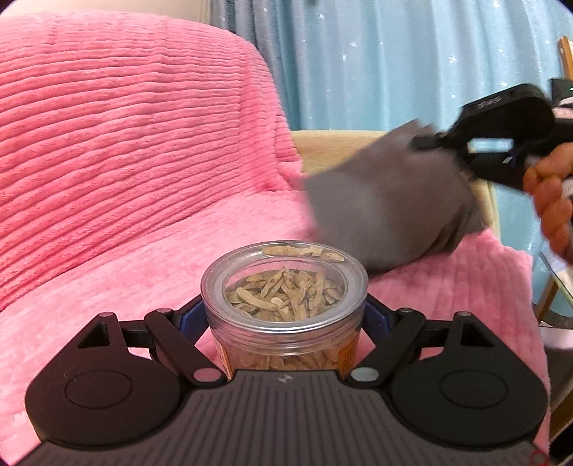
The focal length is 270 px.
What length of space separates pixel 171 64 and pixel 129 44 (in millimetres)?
105

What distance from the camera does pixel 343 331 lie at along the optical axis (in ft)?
0.343

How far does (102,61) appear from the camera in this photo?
0.282 meters

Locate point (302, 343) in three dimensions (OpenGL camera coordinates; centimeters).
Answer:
(0.4, -4.0, -9.8)

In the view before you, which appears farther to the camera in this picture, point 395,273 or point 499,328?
point 395,273

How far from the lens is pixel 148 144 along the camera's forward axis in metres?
0.409

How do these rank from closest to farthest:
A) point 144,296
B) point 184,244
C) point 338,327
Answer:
point 338,327 → point 144,296 → point 184,244

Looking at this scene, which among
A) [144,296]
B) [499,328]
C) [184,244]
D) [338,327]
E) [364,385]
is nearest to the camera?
[364,385]

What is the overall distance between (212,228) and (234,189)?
0.203 m

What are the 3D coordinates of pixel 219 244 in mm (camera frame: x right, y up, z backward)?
(-113, -9, -408)

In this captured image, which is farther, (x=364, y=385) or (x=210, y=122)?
(x=210, y=122)

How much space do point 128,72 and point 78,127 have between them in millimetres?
135

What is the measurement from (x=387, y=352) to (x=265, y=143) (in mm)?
655

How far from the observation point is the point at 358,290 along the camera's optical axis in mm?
116

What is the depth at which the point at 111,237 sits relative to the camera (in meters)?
0.378

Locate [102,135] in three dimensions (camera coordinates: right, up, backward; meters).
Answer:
(-0.298, 0.163, -0.322)

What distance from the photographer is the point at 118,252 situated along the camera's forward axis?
1.195ft

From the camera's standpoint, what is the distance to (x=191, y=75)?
0.457 metres

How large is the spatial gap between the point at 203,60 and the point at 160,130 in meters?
0.211

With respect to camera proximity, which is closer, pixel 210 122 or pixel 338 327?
pixel 338 327

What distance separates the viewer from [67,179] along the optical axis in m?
0.284

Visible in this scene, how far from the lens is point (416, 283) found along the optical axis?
0.281 metres
